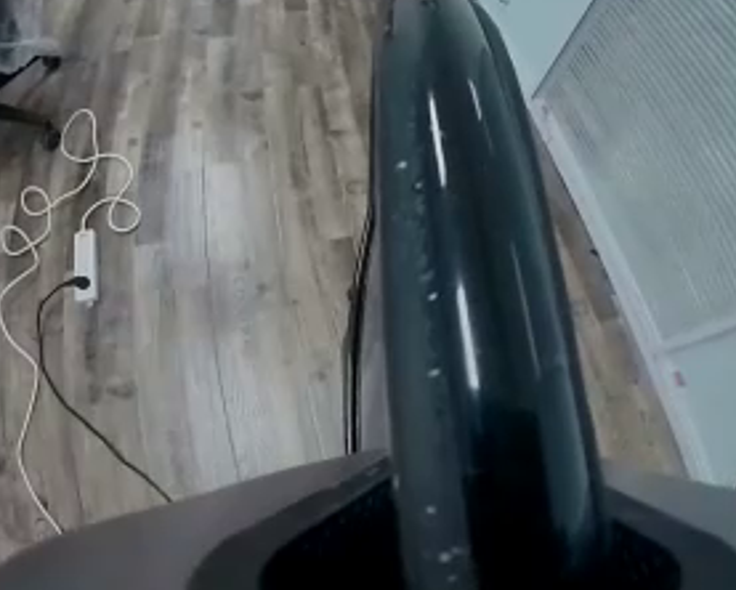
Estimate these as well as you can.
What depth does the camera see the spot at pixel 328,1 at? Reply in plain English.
Along the camera's viewing axis, the spot at pixel 328,1 is 157.0 cm out.
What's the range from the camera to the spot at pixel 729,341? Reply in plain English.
The spot at pixel 729,341 is at a depth of 82.1 cm.
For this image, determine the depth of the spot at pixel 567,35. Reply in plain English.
The camera is separated from the spot at pixel 567,35 by 116.0 cm.
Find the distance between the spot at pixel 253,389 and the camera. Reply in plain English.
The spot at pixel 253,389 sits 102.6 cm from the camera.
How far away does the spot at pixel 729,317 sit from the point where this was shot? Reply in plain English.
The distance from the camera to the spot at pixel 729,317 is 81.0 cm.
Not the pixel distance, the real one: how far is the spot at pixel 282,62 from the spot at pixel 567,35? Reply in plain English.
The vector from the spot at pixel 282,62 to the spot at pixel 567,35 has a length of 106.9 cm.
